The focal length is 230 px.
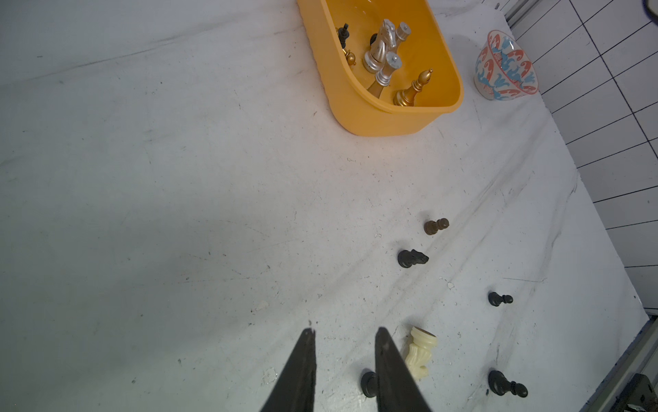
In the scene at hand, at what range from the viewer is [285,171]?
0.22m

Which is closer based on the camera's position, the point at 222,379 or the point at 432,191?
the point at 222,379

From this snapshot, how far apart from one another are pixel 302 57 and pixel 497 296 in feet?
1.16

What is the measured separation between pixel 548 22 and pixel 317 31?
651 millimetres

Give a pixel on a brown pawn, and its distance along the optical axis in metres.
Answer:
(435, 227), 0.265 metres

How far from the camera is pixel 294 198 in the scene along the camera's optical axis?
219 mm

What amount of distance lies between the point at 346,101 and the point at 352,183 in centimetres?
7.7

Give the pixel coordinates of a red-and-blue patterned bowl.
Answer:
(506, 66)

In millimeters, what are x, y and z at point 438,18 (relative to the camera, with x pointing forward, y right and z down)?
(431, 182, -329)

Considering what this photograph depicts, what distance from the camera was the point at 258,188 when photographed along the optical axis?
8.17 inches

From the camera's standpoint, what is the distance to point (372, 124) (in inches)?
9.47

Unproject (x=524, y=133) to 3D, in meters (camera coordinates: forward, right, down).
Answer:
(0.441, 0.349, -0.132)

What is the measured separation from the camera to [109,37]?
0.19 metres

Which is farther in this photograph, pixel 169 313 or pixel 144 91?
pixel 144 91

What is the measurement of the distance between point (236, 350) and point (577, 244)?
0.55 metres

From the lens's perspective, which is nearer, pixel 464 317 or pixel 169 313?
pixel 169 313

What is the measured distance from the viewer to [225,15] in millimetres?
244

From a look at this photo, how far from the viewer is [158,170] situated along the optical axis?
7.09 inches

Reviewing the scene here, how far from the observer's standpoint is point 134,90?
0.620 ft
